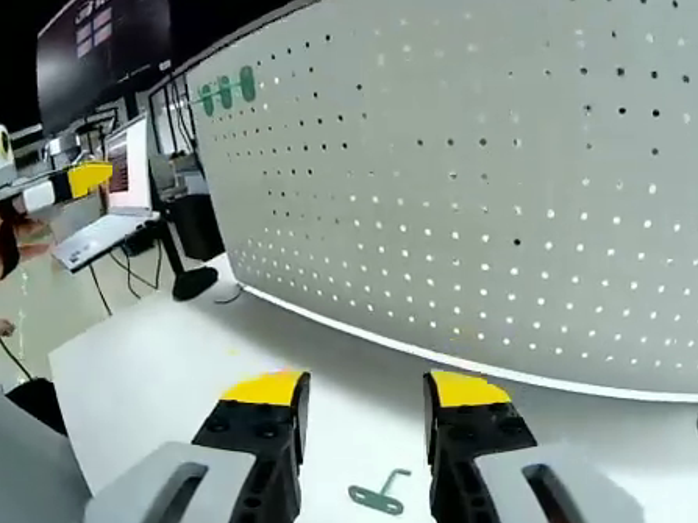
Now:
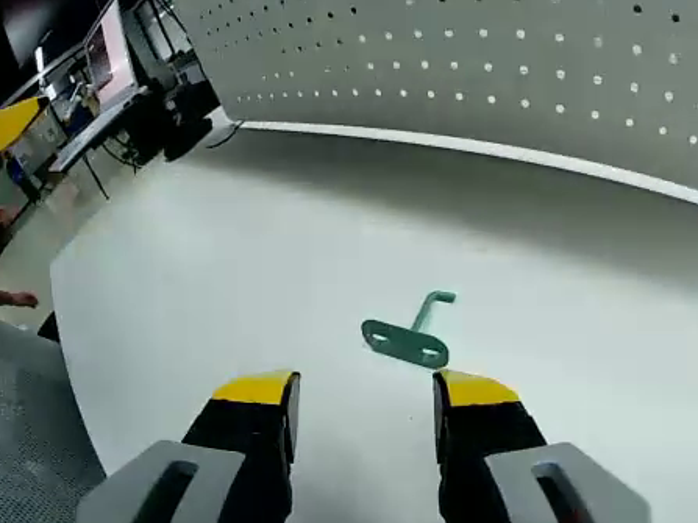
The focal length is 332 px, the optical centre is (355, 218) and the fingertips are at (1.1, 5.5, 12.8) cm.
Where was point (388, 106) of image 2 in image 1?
[372, 306]
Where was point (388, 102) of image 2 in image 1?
[373, 302]
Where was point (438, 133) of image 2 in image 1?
[408, 339]
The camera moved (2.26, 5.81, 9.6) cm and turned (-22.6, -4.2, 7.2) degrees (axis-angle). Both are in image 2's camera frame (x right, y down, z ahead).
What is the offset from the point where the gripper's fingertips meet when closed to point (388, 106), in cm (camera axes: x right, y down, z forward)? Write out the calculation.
Match in image 1: (372, 306)
Lens distortion: too large to triangulate
Estimated depth ≈ 28.0 cm
Right of the camera ≈ 2.9 cm
Down from the camera ≈ -9.8 cm
From the fingertips = (right, down, depth) − fingertips = (2.9, -9.8, 28.0) − (1.1, 5.5, 12.8) = (1.8, -15.3, 15.2) cm
Would closing now pinch that exact spot? no
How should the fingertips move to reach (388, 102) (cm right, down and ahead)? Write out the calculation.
Match in image 1: (373, 302)
Lens distortion: too large to triangulate
Estimated depth ≈ 27.5 cm
Right of the camera ≈ 2.8 cm
Down from the camera ≈ -10.1 cm
From the fingertips = (right, down, depth) − fingertips = (2.8, -10.1, 27.5) − (1.1, 5.5, 12.8) = (1.7, -15.6, 14.7) cm
Would closing now pinch that exact spot? no
